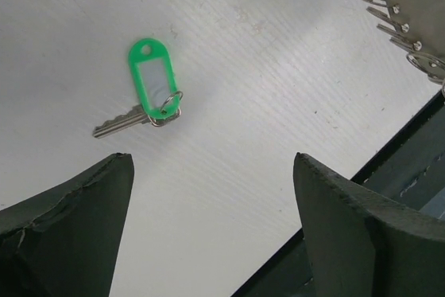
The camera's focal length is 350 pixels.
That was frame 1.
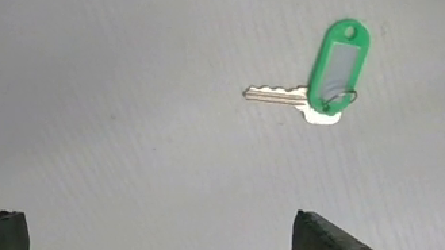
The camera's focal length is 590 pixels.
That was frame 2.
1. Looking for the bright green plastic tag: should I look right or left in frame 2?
right
